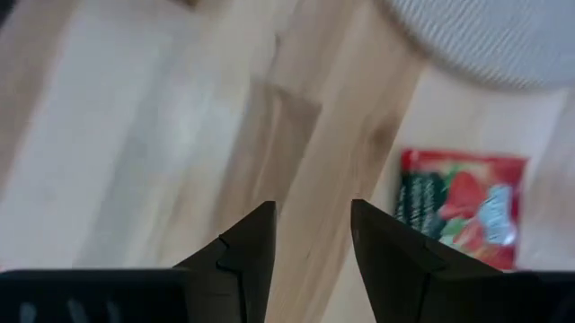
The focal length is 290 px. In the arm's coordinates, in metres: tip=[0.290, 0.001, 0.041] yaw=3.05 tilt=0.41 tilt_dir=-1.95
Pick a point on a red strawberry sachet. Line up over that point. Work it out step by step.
Red strawberry sachet: at (460, 189)
Spot straight below the gripper: (297, 203)
Gap right in the image: about 0.093 m
Gap up in the image: about 0.007 m
Image right, in the arm's axes = (cos(yaw), sin(yaw)) = (cos(3.05), sin(3.05)) = (-0.996, 0.091)
Image up, in the arm's axes = (-sin(yaw), cos(yaw)) = (-0.091, -0.996)
Move = gap right * image right + gap up * image up = 0.093 * (-0.996, 0.091) + 0.007 * (-0.091, -0.996) = (-0.093, 0.001) m
Goal = tip + move = (0.290, 0.001) + (-0.093, 0.001) = (0.197, 0.002) m
Length of the move = sqrt((-0.093)^2 + 0.001^2) = 0.093 m
Lined up to begin with (within 0.02 m)? 0.093 >= 0.02, so no
